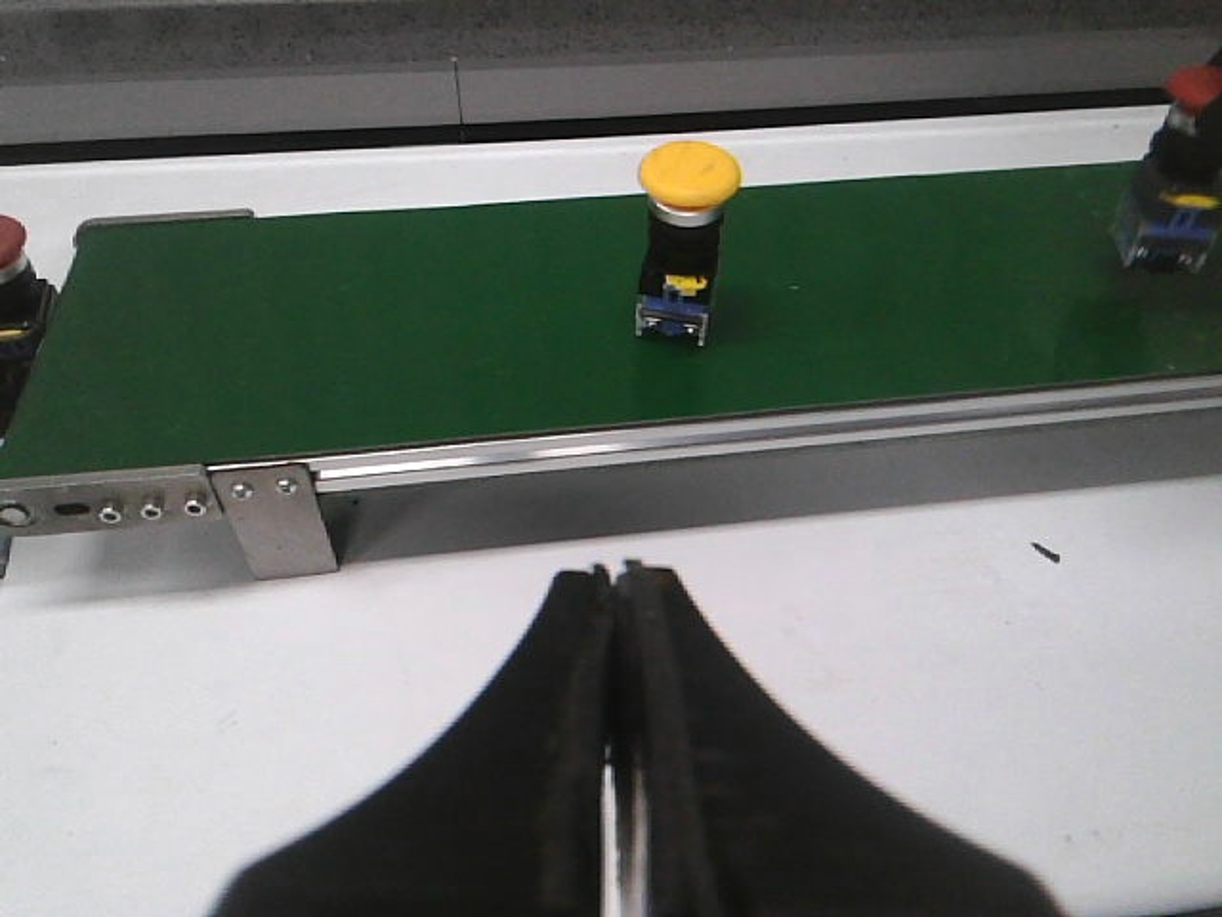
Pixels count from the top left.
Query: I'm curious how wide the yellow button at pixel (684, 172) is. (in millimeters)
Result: 35 millimeters
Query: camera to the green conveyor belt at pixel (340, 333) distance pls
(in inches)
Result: 15 inches
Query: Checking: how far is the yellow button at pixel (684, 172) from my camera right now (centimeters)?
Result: 33 centimeters
